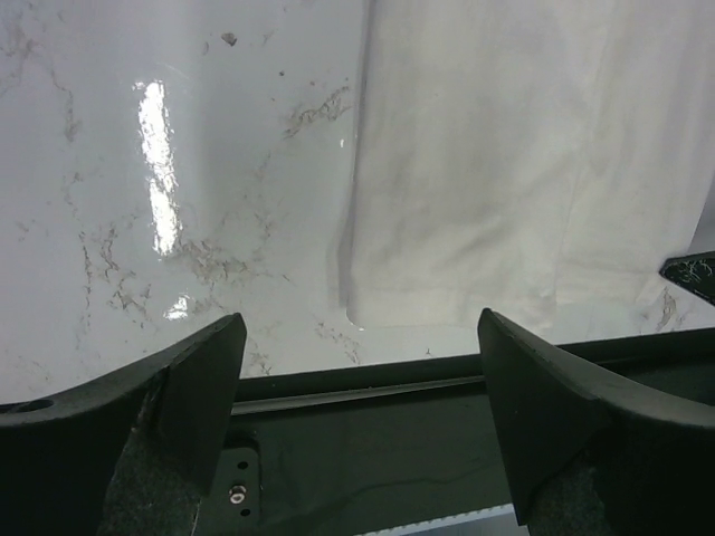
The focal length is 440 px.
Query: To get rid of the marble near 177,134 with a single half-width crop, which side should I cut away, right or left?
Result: left
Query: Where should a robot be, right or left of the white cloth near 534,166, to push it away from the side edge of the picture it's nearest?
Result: right
